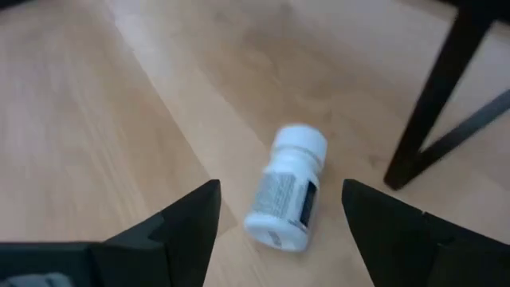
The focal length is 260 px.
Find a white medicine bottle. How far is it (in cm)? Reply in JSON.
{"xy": [288, 198], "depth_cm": 13.2}
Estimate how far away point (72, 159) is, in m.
0.214
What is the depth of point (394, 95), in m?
0.209
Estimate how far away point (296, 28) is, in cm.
28.3
